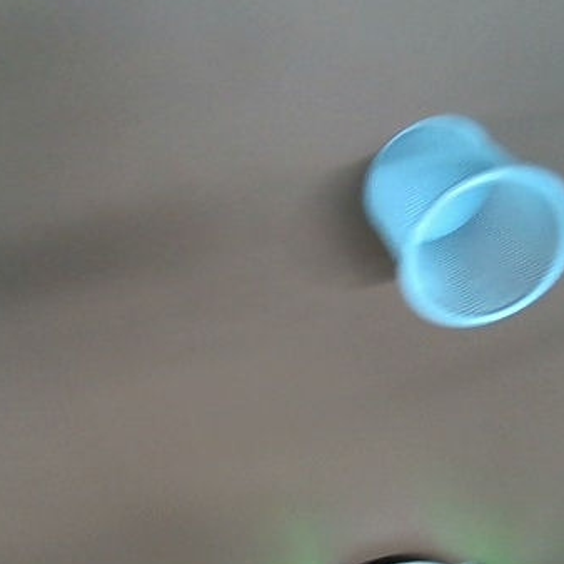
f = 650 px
> Compared with 10 centimetres, is the light blue cup wider?
[A] Yes [B] No
[B]
> right or left: to end up in the horizontal centre of the frame, which way does the light blue cup move?
[A] left [B] right
[A]
